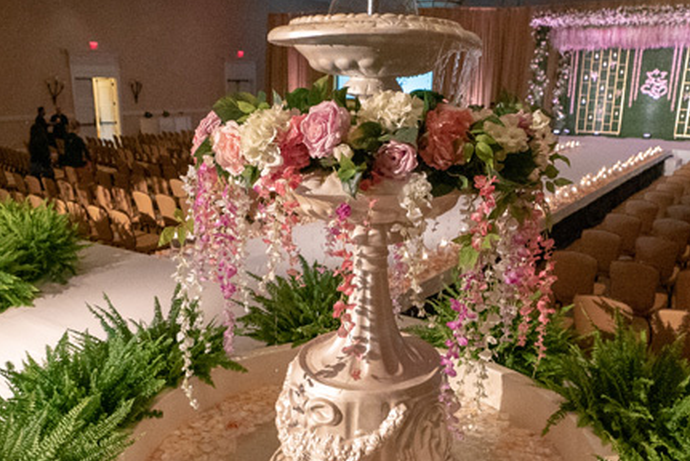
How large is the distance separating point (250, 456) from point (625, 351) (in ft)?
5.25

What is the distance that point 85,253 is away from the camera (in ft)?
15.4

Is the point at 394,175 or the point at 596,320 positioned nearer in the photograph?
the point at 394,175

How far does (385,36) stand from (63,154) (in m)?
10.9

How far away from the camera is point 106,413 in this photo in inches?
91.9

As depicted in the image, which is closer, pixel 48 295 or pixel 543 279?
pixel 543 279

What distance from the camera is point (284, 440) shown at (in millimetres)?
2105

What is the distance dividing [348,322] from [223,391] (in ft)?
3.79

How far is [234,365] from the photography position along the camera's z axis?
2855mm

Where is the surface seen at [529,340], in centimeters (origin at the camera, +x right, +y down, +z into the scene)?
(89, 54, 300)

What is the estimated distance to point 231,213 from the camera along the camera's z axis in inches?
69.6

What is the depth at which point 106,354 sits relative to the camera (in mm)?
2591

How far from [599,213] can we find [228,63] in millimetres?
13292

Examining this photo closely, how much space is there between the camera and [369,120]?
64.3 inches

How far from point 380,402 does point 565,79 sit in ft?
56.6

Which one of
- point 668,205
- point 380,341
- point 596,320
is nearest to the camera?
point 380,341

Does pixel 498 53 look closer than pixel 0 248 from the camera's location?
No

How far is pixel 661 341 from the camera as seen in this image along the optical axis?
3.38 meters

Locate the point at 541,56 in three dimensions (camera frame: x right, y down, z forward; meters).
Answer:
(5.33, -4.67, 17.34)

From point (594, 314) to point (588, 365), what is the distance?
0.97 metres

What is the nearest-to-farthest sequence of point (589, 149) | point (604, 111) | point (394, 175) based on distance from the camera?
point (394, 175) < point (589, 149) < point (604, 111)

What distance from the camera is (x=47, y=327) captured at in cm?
333

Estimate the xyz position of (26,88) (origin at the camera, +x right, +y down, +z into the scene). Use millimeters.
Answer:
(-7317, -3218, 14207)
